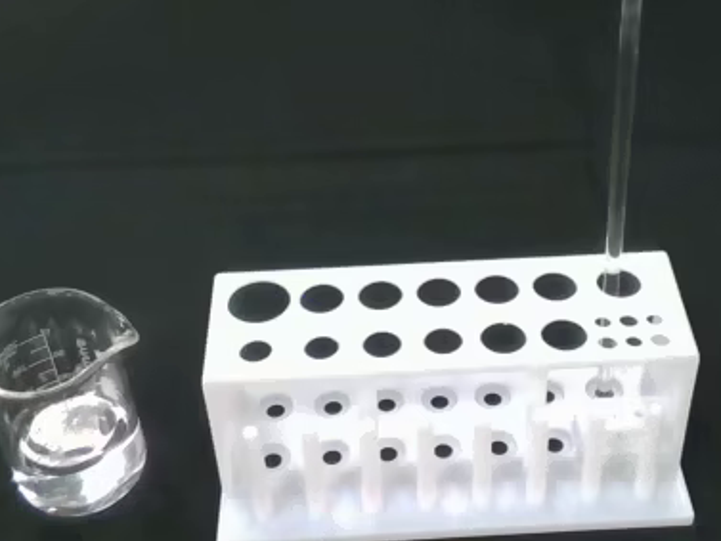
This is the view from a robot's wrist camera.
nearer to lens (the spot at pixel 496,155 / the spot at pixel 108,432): the spot at pixel 108,432
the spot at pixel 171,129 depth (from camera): 826 mm
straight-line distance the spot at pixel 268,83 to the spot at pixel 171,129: 84 mm
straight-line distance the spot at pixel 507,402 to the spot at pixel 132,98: 425 mm
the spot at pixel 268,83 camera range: 863 mm
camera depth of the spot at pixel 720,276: 696 mm
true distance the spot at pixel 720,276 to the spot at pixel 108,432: 365 mm
